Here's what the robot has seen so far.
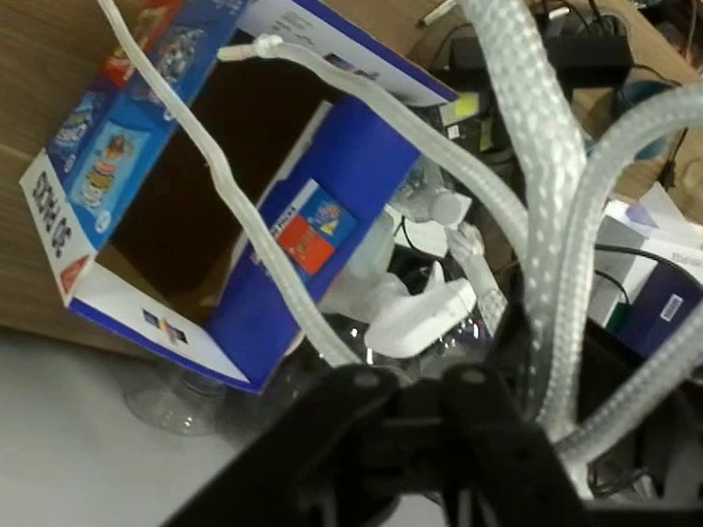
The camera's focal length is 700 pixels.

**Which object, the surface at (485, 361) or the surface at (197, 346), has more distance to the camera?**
The surface at (197, 346).

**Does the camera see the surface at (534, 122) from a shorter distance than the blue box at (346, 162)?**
Yes.

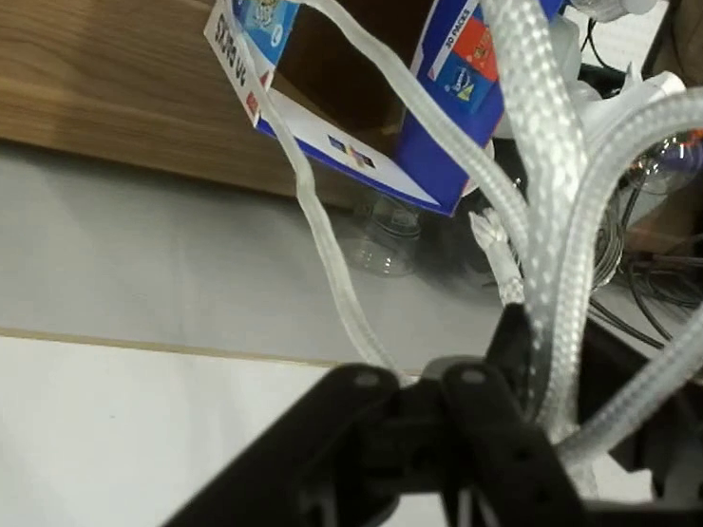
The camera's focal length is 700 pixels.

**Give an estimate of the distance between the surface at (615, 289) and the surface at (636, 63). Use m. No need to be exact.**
Roughly 0.29 metres.

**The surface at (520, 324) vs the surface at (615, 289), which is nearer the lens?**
The surface at (520, 324).

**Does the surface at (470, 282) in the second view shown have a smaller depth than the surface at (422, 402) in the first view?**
No.

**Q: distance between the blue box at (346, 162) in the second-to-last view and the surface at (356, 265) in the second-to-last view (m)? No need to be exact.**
Roughly 0.14 metres.

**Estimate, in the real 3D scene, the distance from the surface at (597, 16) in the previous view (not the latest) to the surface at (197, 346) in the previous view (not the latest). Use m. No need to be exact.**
Roughly 0.55 metres.

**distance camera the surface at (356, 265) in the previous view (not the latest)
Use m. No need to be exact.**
Roughly 0.62 metres.

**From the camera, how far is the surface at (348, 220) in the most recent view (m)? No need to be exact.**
Roughly 0.75 metres.

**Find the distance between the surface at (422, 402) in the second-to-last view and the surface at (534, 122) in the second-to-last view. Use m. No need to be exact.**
Roughly 0.06 metres.

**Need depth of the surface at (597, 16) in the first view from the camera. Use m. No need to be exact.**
Roughly 0.74 metres.

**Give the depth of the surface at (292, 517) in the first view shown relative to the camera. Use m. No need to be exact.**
Roughly 0.09 metres.

